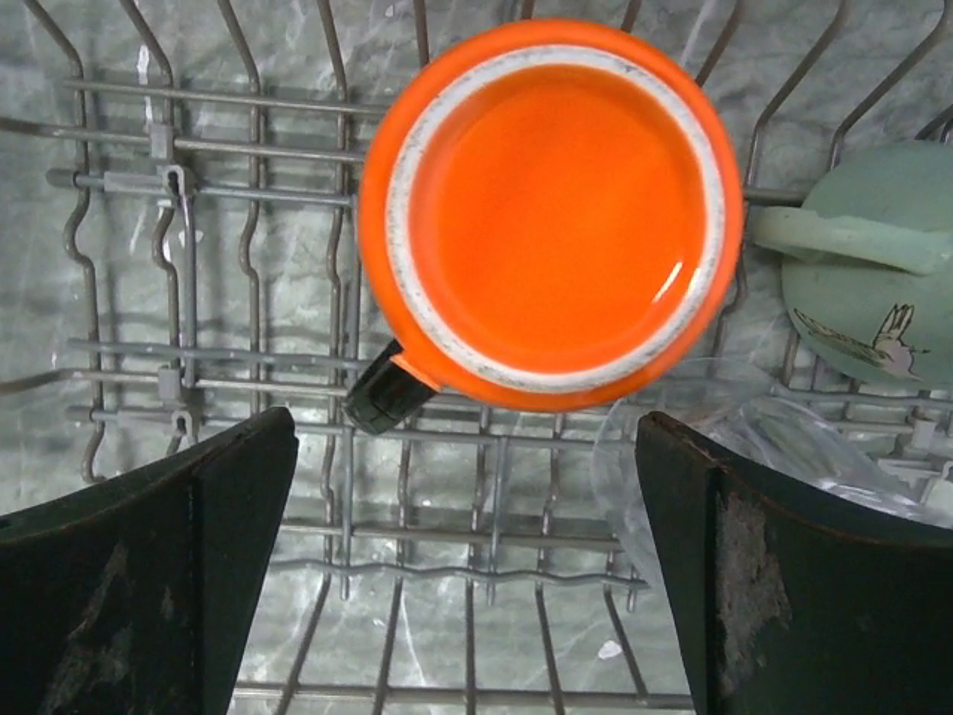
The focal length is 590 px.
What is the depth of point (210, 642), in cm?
10.4
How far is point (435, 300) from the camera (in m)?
0.122
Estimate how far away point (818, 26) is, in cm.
20.0
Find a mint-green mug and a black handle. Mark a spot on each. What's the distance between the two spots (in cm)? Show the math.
Mint-green mug: pixel (873, 283), depth ≈ 17.6 cm
Black handle: pixel (390, 393), depth ≈ 16.4 cm
Offset in the image plane ≈ 14.7 cm
Depth offset = 17.6 − 16.4 = 1.2 cm
Total distance = √(offset in the image plane² + depth offset²) = √(14.7² + 1.2²) = 14.7 cm
